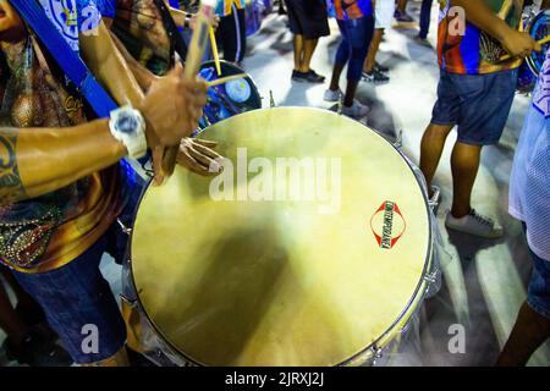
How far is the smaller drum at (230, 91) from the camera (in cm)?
181.3
